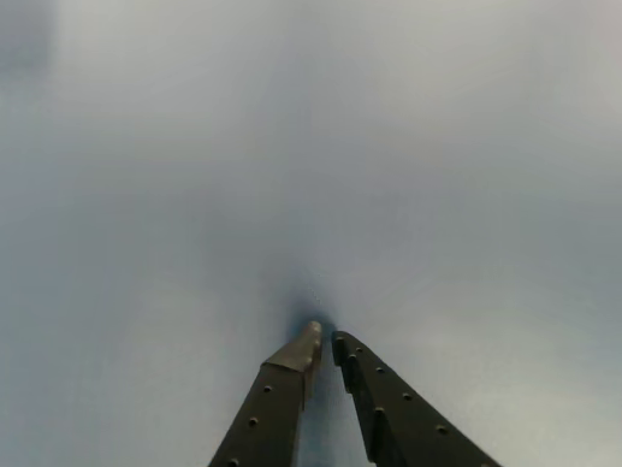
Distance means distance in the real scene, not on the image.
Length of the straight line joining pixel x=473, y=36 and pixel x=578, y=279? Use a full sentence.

The real-world distance between pixel x=473, y=36 and pixel x=578, y=279 is approximately 8.1 centimetres.

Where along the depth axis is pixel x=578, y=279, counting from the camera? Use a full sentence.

The distance from the camera to pixel x=578, y=279 comes out to 15.2 centimetres.

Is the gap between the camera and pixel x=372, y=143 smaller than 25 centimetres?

Yes

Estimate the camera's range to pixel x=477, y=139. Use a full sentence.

The camera sees pixel x=477, y=139 at a depth of 15.3 centimetres.

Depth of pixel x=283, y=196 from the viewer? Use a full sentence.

The camera is separated from pixel x=283, y=196 by 15.0 centimetres.

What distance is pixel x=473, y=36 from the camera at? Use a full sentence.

Seen from the camera, pixel x=473, y=36 lies at a depth of 15.6 centimetres.

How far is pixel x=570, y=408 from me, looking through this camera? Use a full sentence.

The distance from the camera to pixel x=570, y=408 is 14.9 centimetres.

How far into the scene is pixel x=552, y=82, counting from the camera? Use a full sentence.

As far as I can tell, pixel x=552, y=82 is 15.6 centimetres from the camera.

